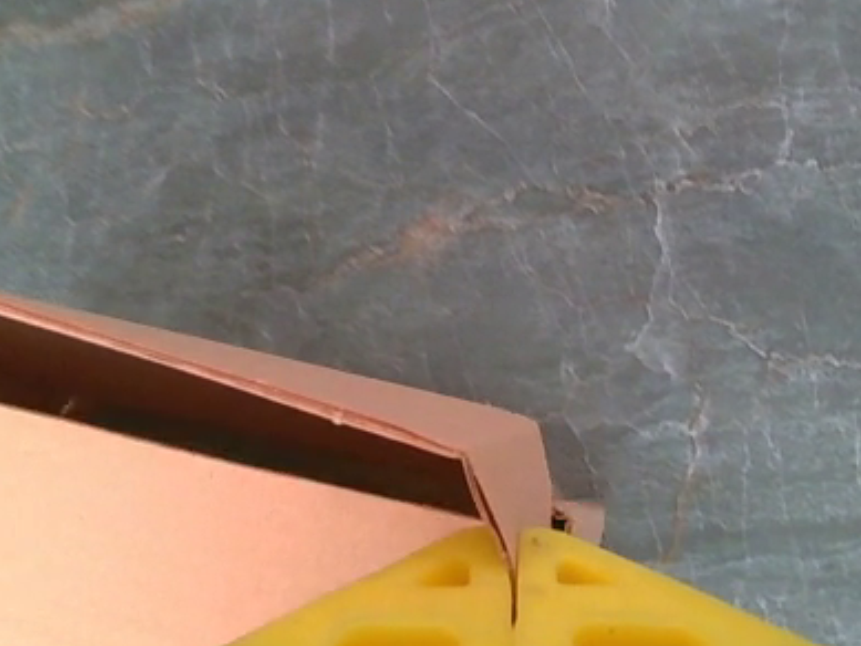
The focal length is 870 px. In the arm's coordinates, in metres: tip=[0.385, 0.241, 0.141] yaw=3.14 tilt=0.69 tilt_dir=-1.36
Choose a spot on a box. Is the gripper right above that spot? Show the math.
Box: pixel (71, 545)
Spot straight below the gripper: (610, 496)
Offset right in the image: about -0.060 m
Offset up in the image: about 0.001 m
Image right, in the arm's axes = (cos(yaw), sin(yaw)) = (cos(3.14), sin(3.14)) = (-1.000, 0.002)
Image up, in the arm's axes = (-sin(yaw), cos(yaw)) = (-0.002, -1.000)
Move = offset right * image right + offset up * image up = -0.060 * (-1.000, 0.002) + 0.001 * (-0.002, -1.000) = (0.060, -0.001) m
New position = tip + move = (0.385, 0.241) + (0.060, -0.001) = (0.445, 0.240) m
Distance to move = sqrt(0.060^2 + (-0.001)^2) = 0.060 m
Lined up (within 0.02 m)? 0.060 >= 0.02, so no
